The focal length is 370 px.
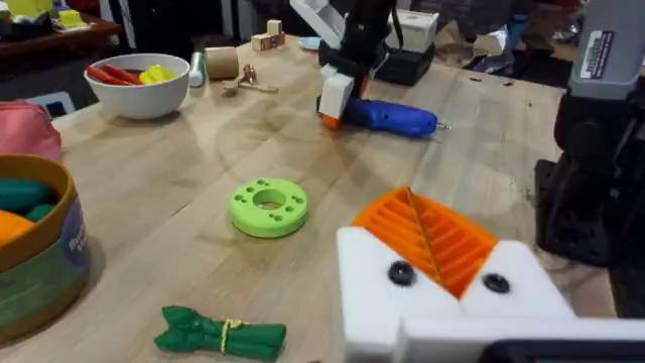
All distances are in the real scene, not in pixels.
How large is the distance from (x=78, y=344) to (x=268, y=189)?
22.7 centimetres

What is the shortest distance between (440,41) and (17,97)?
1422mm

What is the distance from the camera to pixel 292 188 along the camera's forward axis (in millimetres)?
433

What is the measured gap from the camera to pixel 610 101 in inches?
13.82

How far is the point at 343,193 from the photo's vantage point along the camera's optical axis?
46.6 centimetres

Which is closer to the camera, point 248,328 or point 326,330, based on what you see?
point 248,328

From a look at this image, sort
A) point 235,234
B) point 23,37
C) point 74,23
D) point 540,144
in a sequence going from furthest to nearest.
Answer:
point 74,23 → point 23,37 → point 540,144 → point 235,234

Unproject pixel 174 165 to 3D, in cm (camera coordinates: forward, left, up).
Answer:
(49.4, 19.5, 2.6)

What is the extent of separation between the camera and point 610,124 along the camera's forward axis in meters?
0.359

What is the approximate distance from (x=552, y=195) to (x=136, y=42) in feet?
7.183

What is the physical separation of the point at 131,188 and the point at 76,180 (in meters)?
0.072

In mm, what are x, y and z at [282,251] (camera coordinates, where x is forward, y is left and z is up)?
(379, 38, -68)

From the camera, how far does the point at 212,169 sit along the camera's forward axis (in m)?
0.492

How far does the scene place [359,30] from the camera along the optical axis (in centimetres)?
50.2

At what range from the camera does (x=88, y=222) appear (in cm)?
39.9

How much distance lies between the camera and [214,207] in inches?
16.95

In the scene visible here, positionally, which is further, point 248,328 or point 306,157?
point 306,157

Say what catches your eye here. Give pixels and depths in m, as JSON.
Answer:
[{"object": "blue screwdriver", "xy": [392, 119], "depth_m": 0.582}, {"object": "bucket", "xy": [45, 272], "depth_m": 0.274}, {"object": "green vegetable", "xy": [223, 333], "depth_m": 0.284}]
